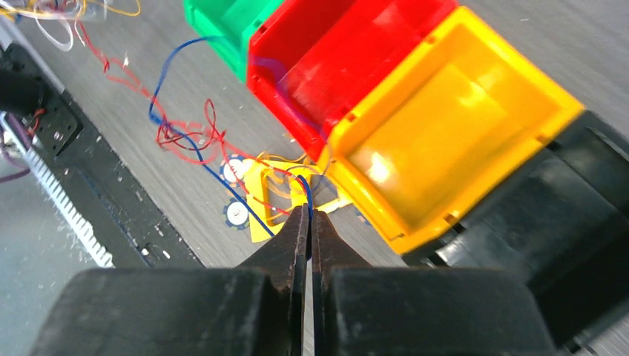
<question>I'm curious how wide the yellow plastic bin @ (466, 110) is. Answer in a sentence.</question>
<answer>The yellow plastic bin @ (466, 110) is roughly 4.7 in across.</answer>
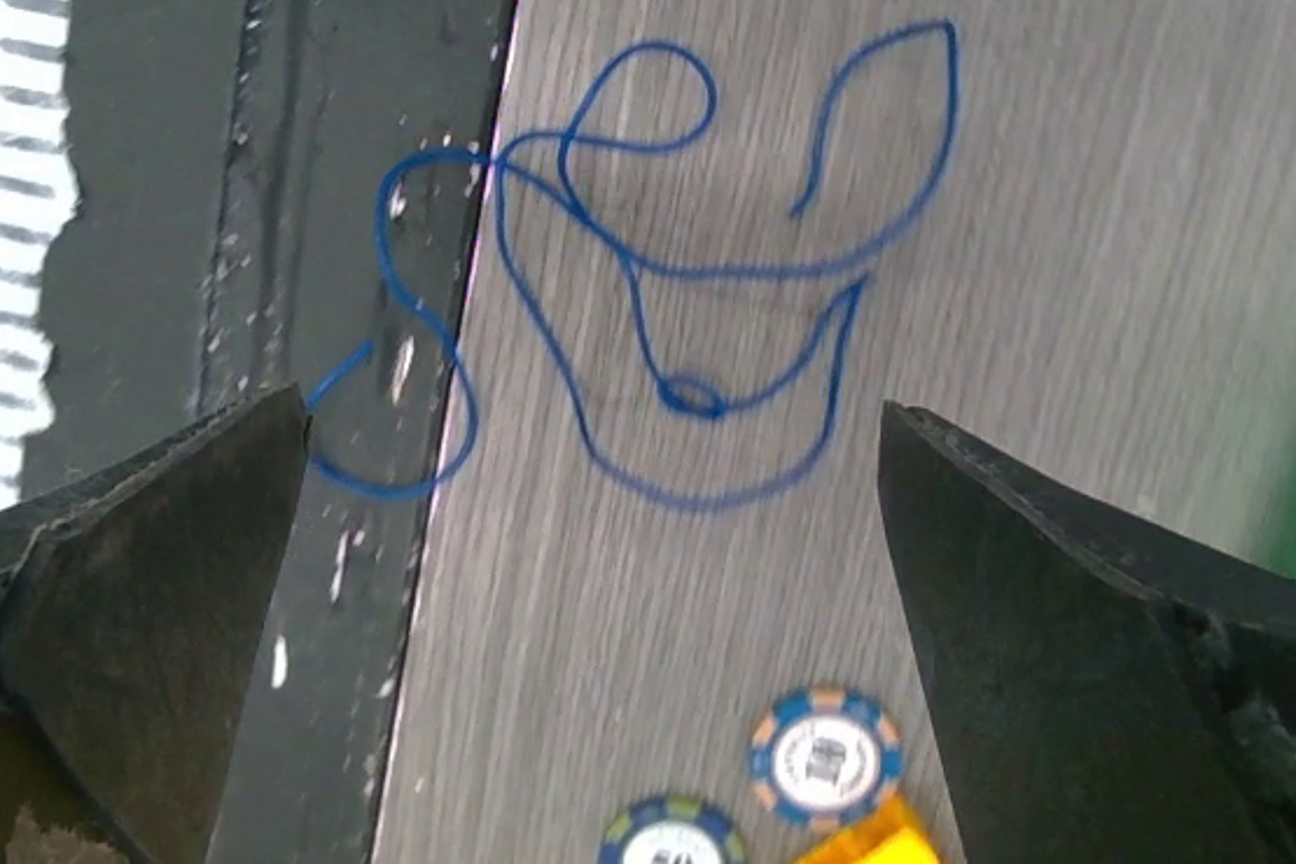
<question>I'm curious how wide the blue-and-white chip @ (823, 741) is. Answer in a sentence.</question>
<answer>The blue-and-white chip @ (823, 741) is roughly 1.6 in across.</answer>
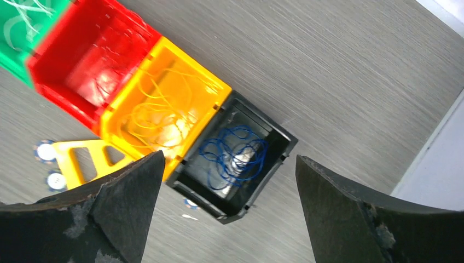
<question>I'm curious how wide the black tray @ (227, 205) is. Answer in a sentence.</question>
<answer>The black tray @ (227, 205) is roughly 4.6 in across.</answer>
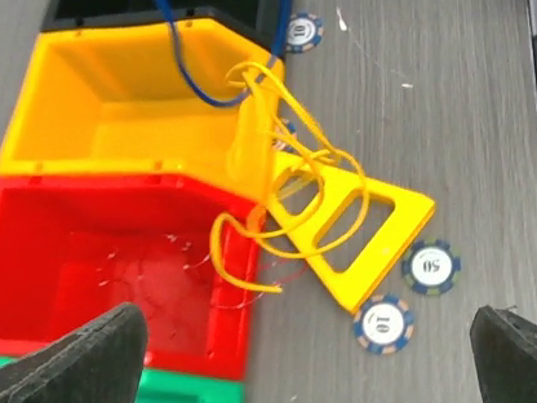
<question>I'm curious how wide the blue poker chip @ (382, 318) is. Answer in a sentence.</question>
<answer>The blue poker chip @ (382, 318) is roughly 1.6 in across.</answer>
